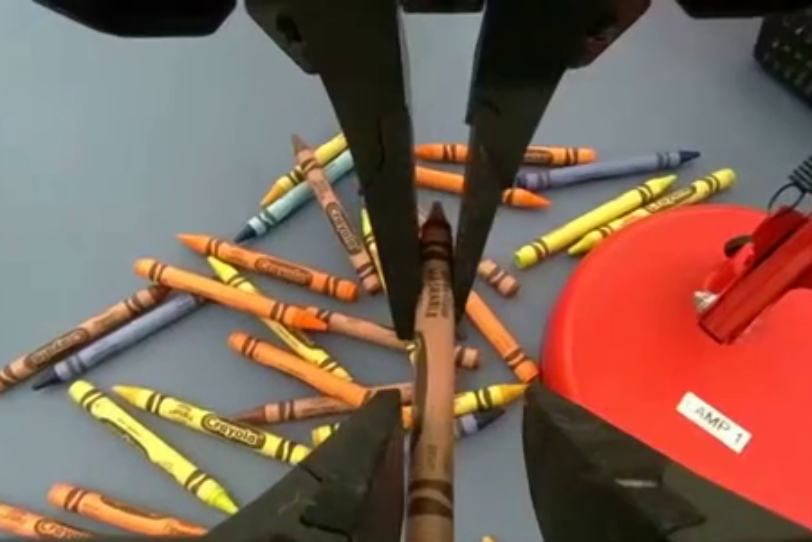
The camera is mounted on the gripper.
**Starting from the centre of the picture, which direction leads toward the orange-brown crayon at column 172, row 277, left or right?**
Left

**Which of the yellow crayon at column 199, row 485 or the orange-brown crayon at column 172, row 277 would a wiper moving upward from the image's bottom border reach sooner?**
The yellow crayon

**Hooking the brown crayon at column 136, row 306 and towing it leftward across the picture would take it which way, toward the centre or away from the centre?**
Away from the centre

